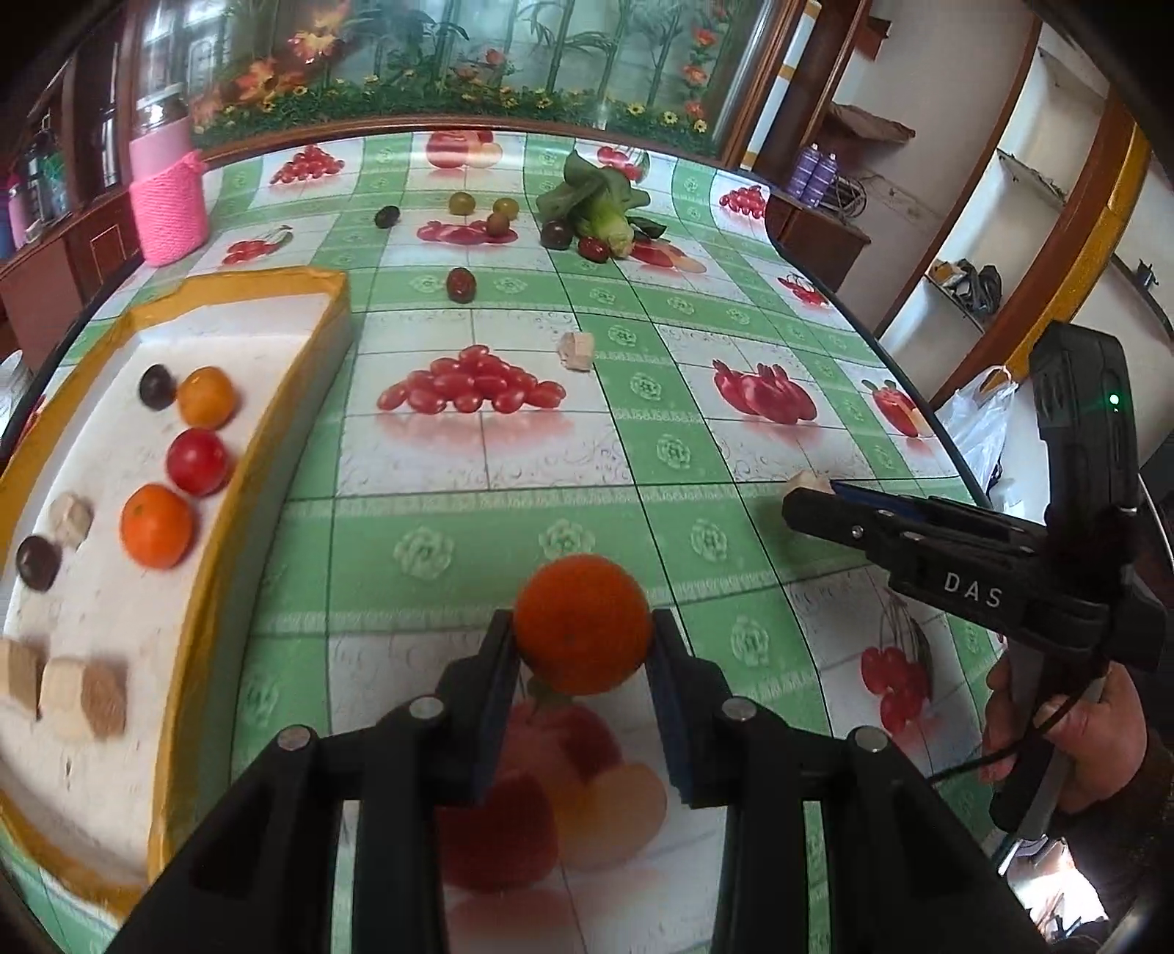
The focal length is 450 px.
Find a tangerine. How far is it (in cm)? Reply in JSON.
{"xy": [580, 614], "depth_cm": 10.2}
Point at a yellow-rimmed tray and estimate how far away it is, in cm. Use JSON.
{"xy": [279, 352], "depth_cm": 20.3}
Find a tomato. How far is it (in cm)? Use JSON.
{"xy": [197, 461], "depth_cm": 13.4}
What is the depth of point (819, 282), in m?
0.472
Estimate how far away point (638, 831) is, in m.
0.124
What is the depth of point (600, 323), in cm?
28.0
